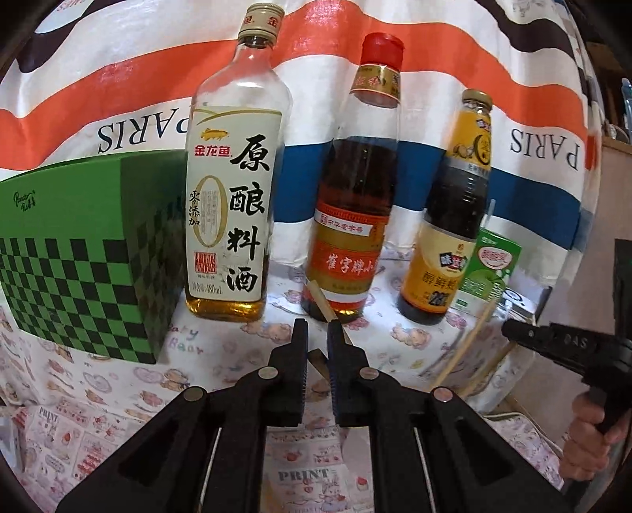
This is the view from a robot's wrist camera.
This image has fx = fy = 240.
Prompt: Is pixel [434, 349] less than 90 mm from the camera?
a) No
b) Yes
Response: a) No

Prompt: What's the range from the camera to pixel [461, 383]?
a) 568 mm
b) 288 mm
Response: b) 288 mm

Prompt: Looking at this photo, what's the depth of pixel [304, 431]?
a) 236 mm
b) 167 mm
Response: a) 236 mm

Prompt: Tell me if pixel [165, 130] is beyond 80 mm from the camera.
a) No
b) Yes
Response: b) Yes

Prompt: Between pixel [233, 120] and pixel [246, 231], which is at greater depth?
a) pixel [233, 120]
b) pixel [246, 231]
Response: b) pixel [246, 231]

